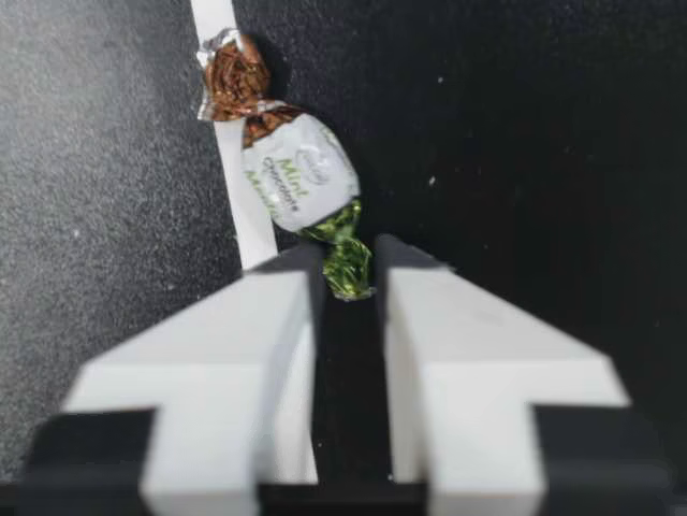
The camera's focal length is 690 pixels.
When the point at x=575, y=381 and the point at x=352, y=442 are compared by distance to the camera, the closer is the point at x=575, y=381.
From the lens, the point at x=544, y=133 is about 5.0 inches away.
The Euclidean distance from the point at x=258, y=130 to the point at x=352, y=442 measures 2.8 inches.
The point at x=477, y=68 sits 4.9 inches from the camera.
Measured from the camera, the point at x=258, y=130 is 4.7 inches away.
